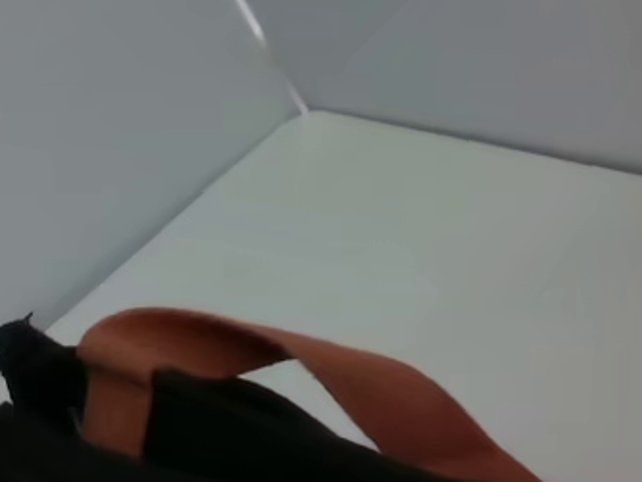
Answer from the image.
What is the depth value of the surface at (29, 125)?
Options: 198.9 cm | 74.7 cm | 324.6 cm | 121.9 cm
74.7 cm

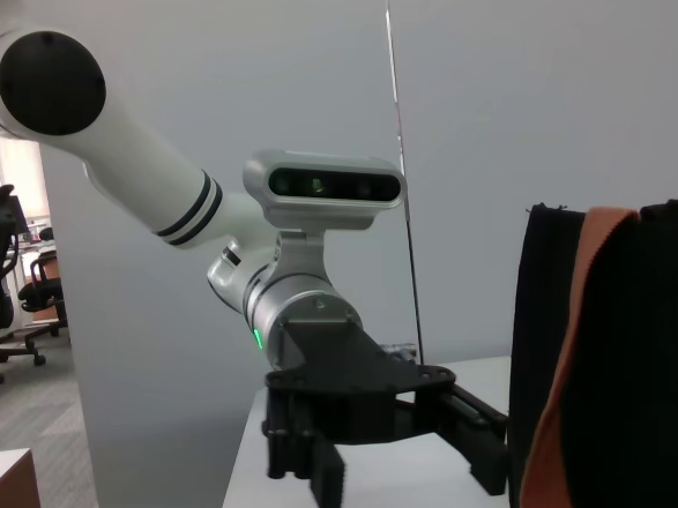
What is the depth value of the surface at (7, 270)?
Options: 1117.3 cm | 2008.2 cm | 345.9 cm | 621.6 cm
345.9 cm

